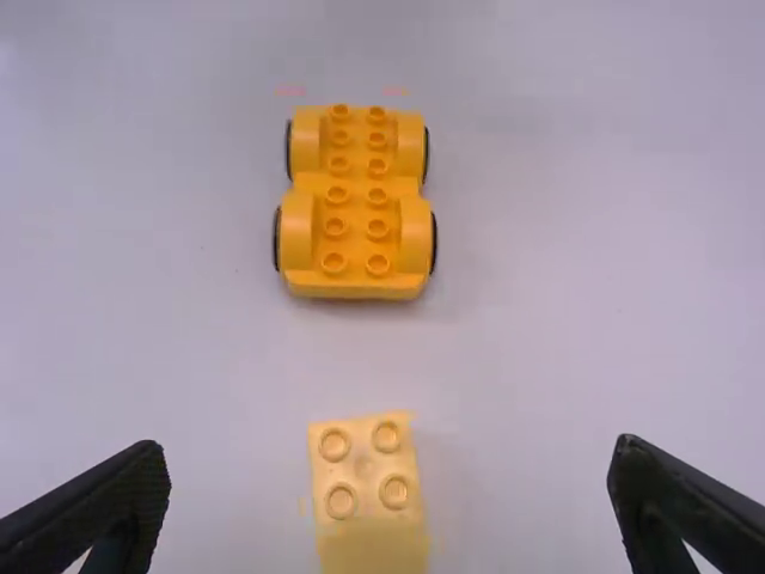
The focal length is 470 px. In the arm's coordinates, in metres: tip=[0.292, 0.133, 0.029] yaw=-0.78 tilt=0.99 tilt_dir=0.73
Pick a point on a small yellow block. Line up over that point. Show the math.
Small yellow block: at (368, 480)
Spot straight below the gripper: (373, 495)
Error right in the image: about -0.001 m
Error up in the image: about 0.004 m
Image right, in the arm's axes = (cos(yaw), sin(yaw)) = (cos(-0.78), sin(-0.78)) = (0.711, -0.703)
Image up, in the arm's axes = (-sin(yaw), cos(yaw)) = (0.703, 0.711)
Move = error right * image right + error up * image up = -0.001 * (0.711, -0.703) + 0.004 * (0.703, 0.711) = (0.002, 0.004) m
New position = tip + move = (0.292, 0.133) + (0.002, 0.004) = (0.294, 0.137) m
Length of the move = sqrt(0.002^2 + 0.004^2) = 0.004 m
Lined up already (within 0.02 m)? 0.004 < 0.02, so yes
